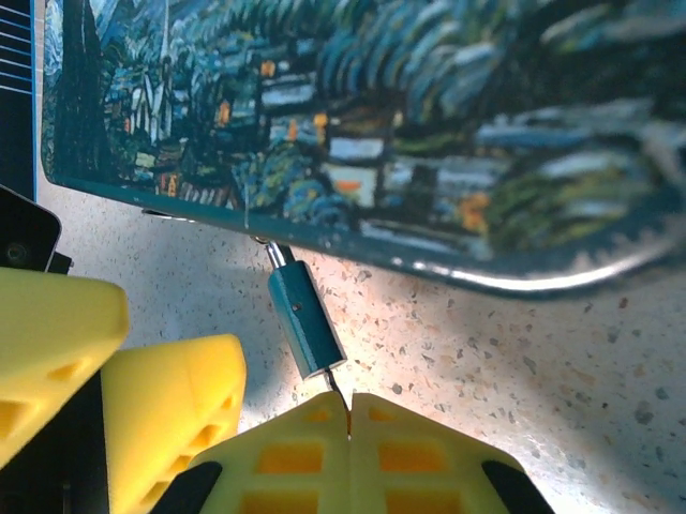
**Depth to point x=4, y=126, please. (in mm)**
568 millimeters.

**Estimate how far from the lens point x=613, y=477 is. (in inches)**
3.4 inches.

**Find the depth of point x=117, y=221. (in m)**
0.310 meters.

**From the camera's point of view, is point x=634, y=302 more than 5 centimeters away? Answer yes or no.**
Yes.

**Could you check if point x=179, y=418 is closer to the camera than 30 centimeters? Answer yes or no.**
Yes.

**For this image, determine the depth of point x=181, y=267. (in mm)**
232 millimeters.

